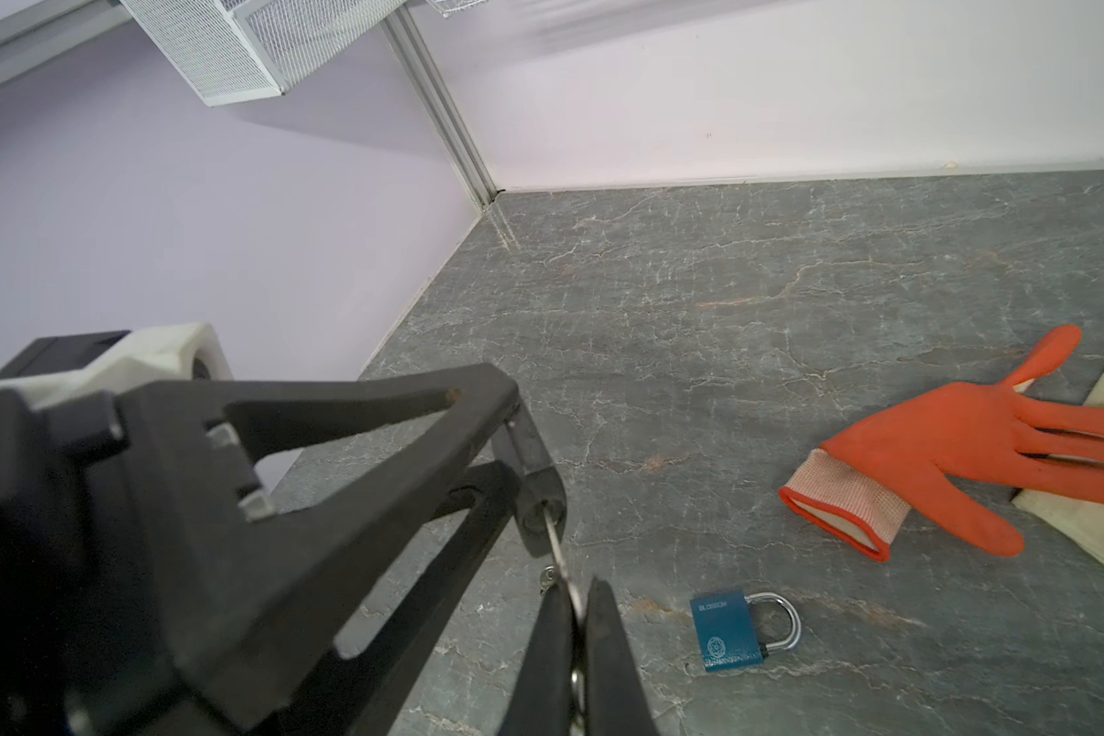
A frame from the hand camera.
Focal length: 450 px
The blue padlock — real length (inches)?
2.5 inches
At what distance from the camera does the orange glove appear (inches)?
10.8 inches
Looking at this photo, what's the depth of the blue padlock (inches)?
10.5 inches
